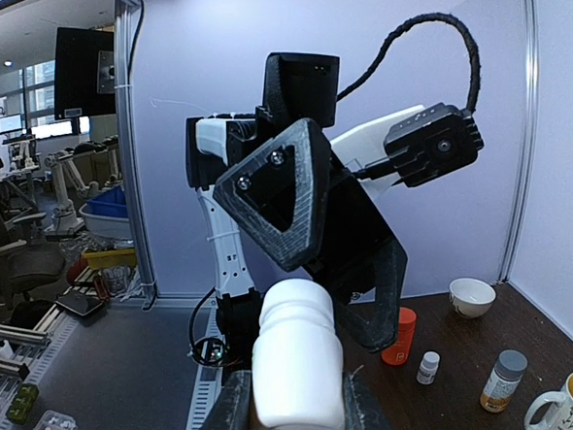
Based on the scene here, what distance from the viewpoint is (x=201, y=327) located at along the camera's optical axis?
0.69 meters

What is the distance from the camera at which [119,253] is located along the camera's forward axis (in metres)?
0.88

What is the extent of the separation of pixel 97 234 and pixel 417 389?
939 mm

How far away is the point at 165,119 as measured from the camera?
66.8 cm

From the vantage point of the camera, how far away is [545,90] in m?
0.64

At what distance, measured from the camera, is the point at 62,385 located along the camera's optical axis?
0.47m

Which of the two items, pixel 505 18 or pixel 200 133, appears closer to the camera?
pixel 200 133

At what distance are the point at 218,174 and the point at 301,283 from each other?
45.4 centimetres

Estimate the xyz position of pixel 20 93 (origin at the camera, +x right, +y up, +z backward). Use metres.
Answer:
(-3.271, 1.481, -2.947)

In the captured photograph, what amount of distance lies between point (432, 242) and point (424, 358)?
14.88 inches

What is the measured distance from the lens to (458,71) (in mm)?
669

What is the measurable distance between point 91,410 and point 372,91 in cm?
84.7

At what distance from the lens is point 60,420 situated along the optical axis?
395 millimetres

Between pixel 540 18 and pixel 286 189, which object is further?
pixel 540 18

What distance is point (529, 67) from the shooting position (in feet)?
2.17

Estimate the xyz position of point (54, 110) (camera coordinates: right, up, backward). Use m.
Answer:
(-0.537, 0.241, -0.608)

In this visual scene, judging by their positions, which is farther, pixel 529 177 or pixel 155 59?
pixel 529 177

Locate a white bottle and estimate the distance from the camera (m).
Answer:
[298, 363], 0.082 m
